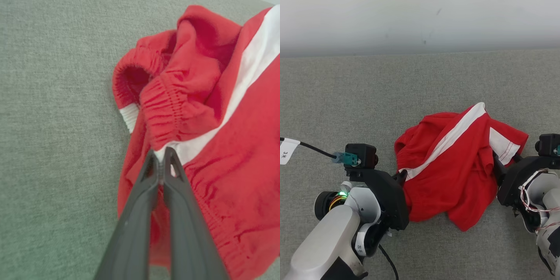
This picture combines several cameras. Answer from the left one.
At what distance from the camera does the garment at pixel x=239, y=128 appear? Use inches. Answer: ~5.3 inches.
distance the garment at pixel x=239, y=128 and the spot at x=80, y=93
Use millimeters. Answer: ~117 millimeters.
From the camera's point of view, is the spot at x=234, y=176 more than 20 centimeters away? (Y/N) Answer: N.
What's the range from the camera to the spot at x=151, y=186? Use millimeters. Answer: ~78 millimeters.
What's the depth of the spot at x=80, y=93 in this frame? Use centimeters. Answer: ~13.2 centimeters.
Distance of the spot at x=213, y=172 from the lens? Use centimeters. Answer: ~12.6 centimeters.
